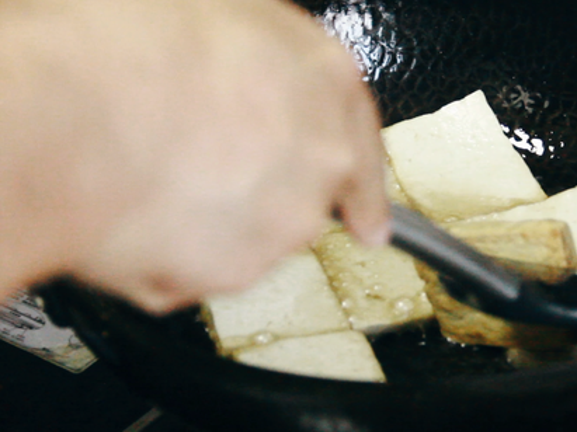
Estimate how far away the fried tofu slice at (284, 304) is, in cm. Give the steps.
Endpoints: (215, 344), (331, 287)
Actual span: about 4.8 cm
Span in the image = sqrt((331 - 215)^2 + (344 - 287)^2) = 129 px
Focal length: about 1820 px
Distance from the camera = focal length * actual span / span in the image = 1820 * 4.8 / 129 = 67.7 cm
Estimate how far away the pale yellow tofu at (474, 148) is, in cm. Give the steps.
Endpoints: (402, 189), (511, 144)
Actual span: about 4.8 cm
Span in the image = sqrt((511 - 402)^2 + (189 - 144)^2) = 118 px
Distance from the camera = focal length * actual span / span in the image = 1820 * 4.8 / 118 = 74.0 cm
